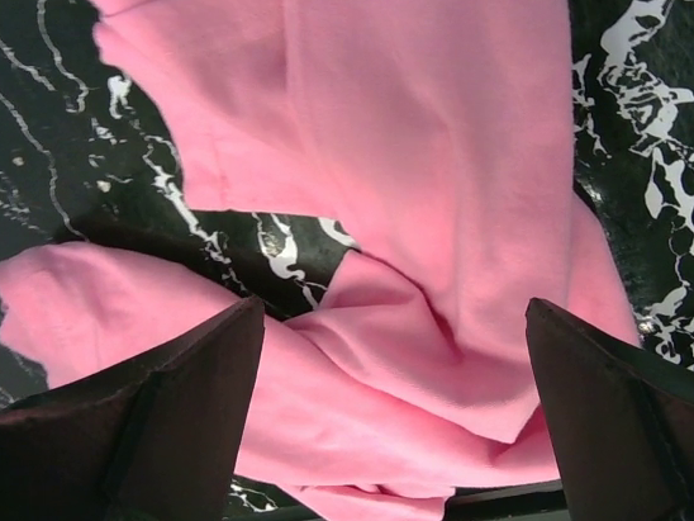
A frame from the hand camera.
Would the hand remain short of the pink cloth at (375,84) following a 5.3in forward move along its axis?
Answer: no
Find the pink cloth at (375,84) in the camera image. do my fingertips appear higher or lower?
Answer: lower
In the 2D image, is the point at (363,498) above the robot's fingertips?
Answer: no
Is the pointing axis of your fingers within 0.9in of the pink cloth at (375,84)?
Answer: no
